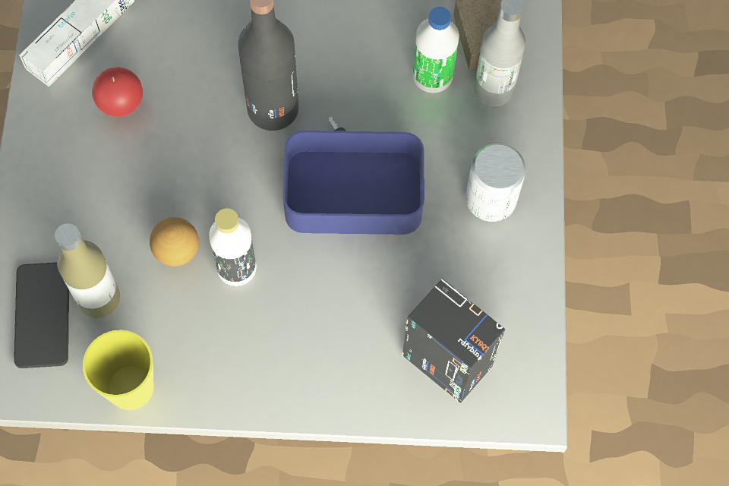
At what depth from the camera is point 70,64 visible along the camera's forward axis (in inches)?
79.52

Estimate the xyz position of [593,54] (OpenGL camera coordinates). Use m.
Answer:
(0.469, 0.387, -2.782)

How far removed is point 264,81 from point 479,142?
34.1cm

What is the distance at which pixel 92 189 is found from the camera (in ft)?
6.388

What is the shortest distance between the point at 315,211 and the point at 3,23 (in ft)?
3.805

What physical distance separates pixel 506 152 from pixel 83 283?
59.4 centimetres

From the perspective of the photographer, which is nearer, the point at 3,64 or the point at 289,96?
the point at 289,96

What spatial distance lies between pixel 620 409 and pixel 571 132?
1.877 ft

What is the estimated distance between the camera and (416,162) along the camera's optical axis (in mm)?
1967

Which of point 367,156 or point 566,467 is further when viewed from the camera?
point 566,467

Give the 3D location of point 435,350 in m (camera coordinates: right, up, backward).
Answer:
(0.091, -0.137, -1.732)

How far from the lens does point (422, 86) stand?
2.003 m

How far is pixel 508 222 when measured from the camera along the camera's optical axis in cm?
193.6

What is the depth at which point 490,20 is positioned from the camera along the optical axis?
2.009 metres

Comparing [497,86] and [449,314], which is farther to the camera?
[497,86]

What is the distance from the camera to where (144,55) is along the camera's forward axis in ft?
6.659

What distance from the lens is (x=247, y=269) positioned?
185.7cm
